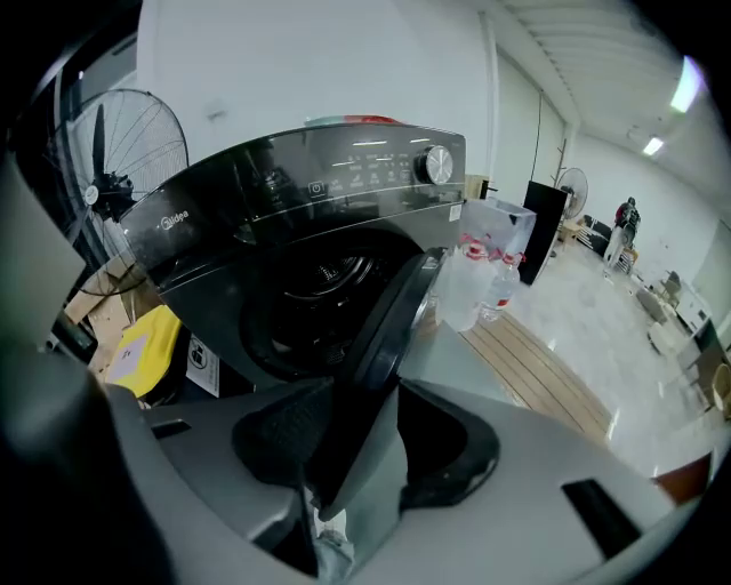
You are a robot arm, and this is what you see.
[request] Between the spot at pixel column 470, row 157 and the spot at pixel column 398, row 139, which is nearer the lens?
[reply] The spot at pixel column 398, row 139.
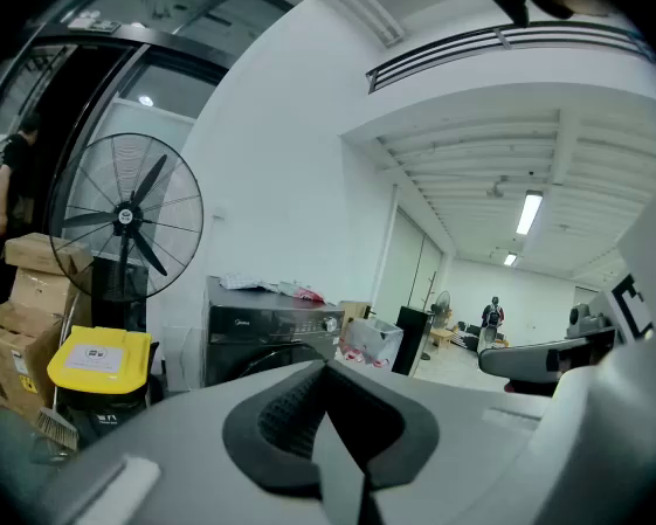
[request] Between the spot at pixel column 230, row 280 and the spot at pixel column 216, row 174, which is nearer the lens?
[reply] The spot at pixel column 230, row 280.
